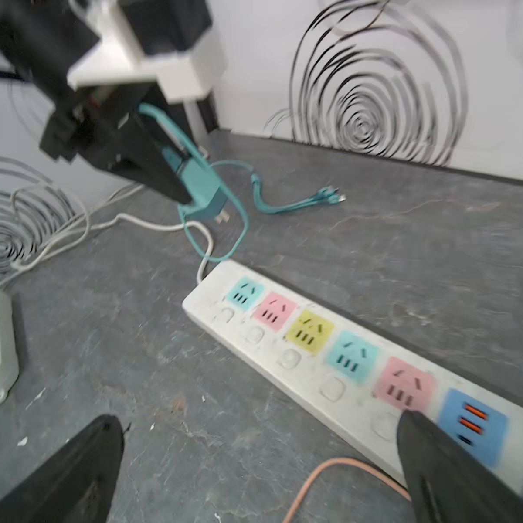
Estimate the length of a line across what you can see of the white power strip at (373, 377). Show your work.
True span: about 8.0 cm
Edge pixels: (343, 438), (392, 342)
Span in pixels = sqrt((392 - 343)^2 + (438 - 342)^2) = 108 px
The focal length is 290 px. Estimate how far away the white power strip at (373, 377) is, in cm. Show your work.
Depth = focal length * true span / span in pixels = 290 * 8.0 / 108 = 21.5 cm
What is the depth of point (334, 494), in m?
0.210
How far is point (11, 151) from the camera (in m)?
0.552
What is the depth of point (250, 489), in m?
0.226
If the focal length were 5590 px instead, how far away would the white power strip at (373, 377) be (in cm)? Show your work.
Depth = focal length * true span / span in pixels = 5590 * 8.0 / 108 = 414.1 cm
